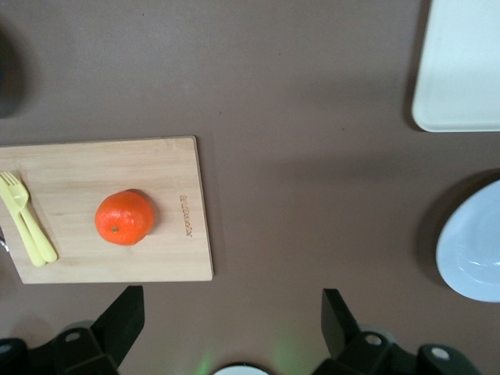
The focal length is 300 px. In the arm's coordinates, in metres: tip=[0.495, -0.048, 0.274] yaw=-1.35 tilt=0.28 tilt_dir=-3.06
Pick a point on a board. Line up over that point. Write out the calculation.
Board: pixel (94, 173)
Spot straight below the gripper: (252, 163)
Gap right in the picture ≈ -0.227 m
Gap up in the picture ≈ -0.008 m
Picture right, in the arm's axes = (cos(yaw), sin(yaw)) = (cos(-1.35), sin(-1.35)) = (0.219, -0.976)
Picture up, in the arm's axes = (-sin(yaw), cos(yaw)) = (0.976, 0.219)
Move = gap right × picture right + gap up × picture up = -0.227 × (0.219, -0.976) + (-0.008) × (0.976, 0.219) = (-0.058, 0.220) m
New position = tip + move = (0.495, -0.048) + (-0.058, 0.220) = (0.437, 0.172) m
Length of the move = √((-0.058)² + 0.220²) = 0.228 m
Lined up already (within 0.02 m)? 0.228 ≥ 0.02, so no
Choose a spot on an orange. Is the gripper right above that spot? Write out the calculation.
Orange: pixel (125, 216)
Spot straight below the gripper: (252, 163)
Gap right in the picture ≈ -0.167 m
Gap up in the picture ≈ -0.053 m
Picture right, in the arm's axes = (cos(yaw), sin(yaw)) = (cos(-1.35), sin(-1.35)) = (0.219, -0.976)
Picture up, in the arm's axes = (-sin(yaw), cos(yaw)) = (0.976, 0.219)
Move = gap right × picture right + gap up × picture up = -0.167 × (0.219, -0.976) + (-0.053) × (0.976, 0.219) = (-0.088, 0.151) m
New position = tip + move = (0.495, -0.048) + (-0.088, 0.151) = (0.407, 0.103) m
Length of the move = √((-0.088)² + 0.151²) = 0.175 m
Lined up (within 0.02 m)? 0.175 ≥ 0.02, so no
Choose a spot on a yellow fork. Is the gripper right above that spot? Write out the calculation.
Yellow fork: pixel (40, 235)
Spot straight below the gripper: (252, 163)
Gap right in the picture ≈ -0.333 m
Gap up in the picture ≈ -0.108 m
Picture right, in the arm's axes = (cos(yaw), sin(yaw)) = (cos(-1.35), sin(-1.35)) = (0.219, -0.976)
Picture up, in the arm's axes = (-sin(yaw), cos(yaw)) = (0.976, 0.219)
Move = gap right × picture right + gap up × picture up = -0.333 × (0.219, -0.976) + (-0.108) × (0.976, 0.219) = (-0.178, 0.301) m
New position = tip + move = (0.495, -0.048) + (-0.178, 0.301) = (0.317, 0.253) m
Length of the move = √((-0.178)² + 0.301²) = 0.350 m
Lined up (within 0.02 m)? 0.350 ≥ 0.02, so no
